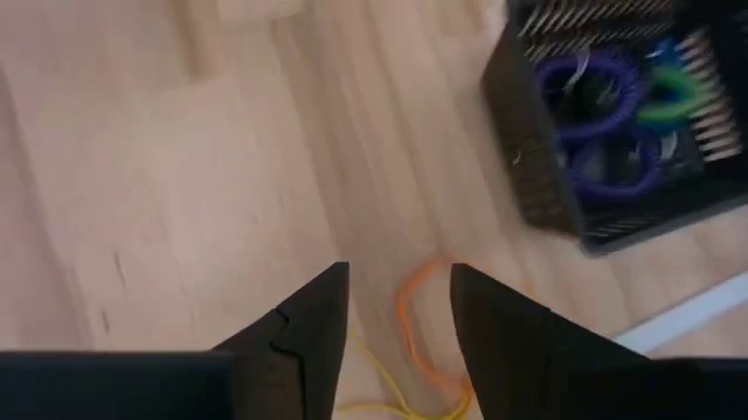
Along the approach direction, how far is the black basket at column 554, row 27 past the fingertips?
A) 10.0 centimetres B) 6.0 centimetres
A
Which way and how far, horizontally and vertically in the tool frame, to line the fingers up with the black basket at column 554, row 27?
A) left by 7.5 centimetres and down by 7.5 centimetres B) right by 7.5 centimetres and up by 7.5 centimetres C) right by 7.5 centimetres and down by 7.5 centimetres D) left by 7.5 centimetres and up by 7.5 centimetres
B
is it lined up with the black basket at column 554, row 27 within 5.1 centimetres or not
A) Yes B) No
B
